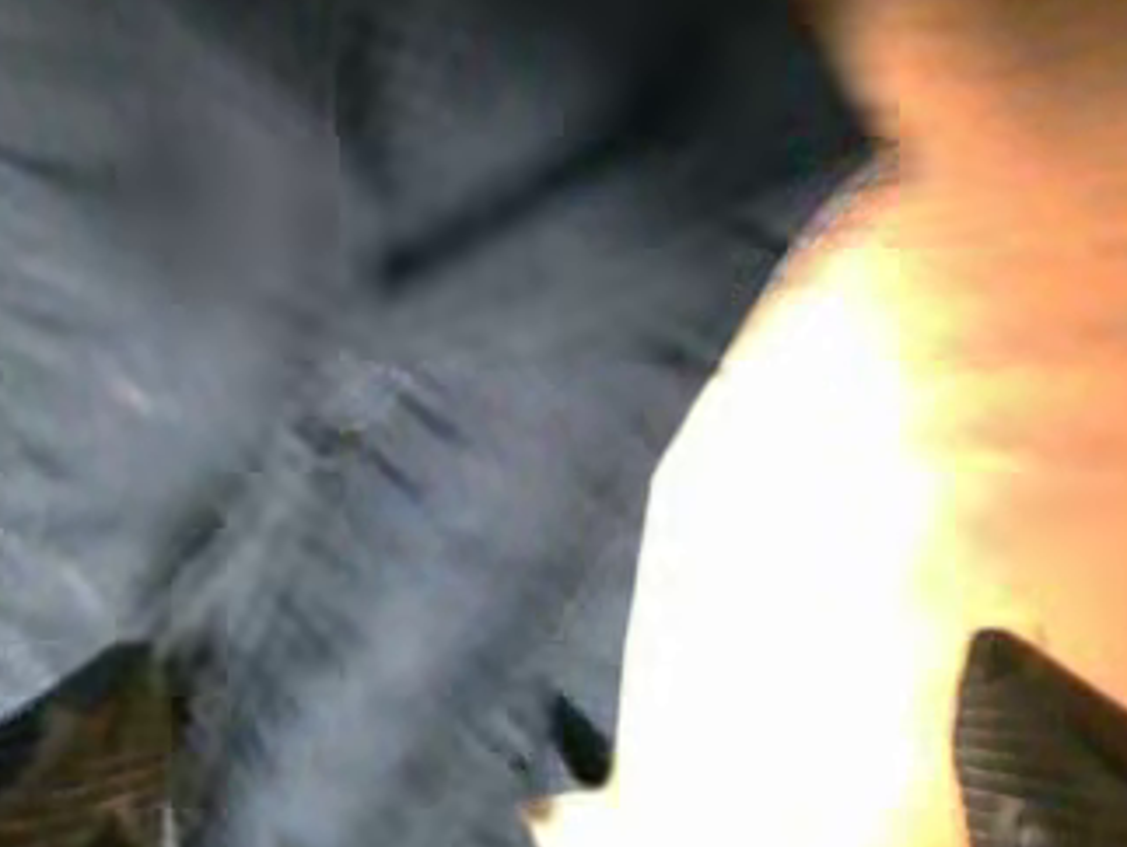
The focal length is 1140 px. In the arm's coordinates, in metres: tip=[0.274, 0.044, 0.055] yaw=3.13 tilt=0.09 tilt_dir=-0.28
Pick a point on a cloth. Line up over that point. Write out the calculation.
Cloth: pixel (155, 141)
Going straight down, the gripper lands at: (597, 371)
Gap right in the image ≈ -0.059 m
Gap up in the image ≈ 0.031 m
Image right, in the arm's axes = (cos(yaw), sin(yaw)) = (cos(3.13), sin(3.13)) = (-1.000, 0.012)
Image up, in the arm's axes = (-sin(yaw), cos(yaw)) = (-0.012, -1.000)
Move = gap right × image right + gap up × image up = -0.059 × (-1.000, 0.012) + 0.031 × (-0.012, -1.000) = (0.059, -0.032) m
Goal = tip + move = (0.274, 0.044) + (0.059, -0.032) = (0.333, 0.012) m
Distance to move = √(0.059² + (-0.032)²) = 0.067 m
Lined up before the move (within 0.02 m)? 0.067 ≥ 0.02, so no
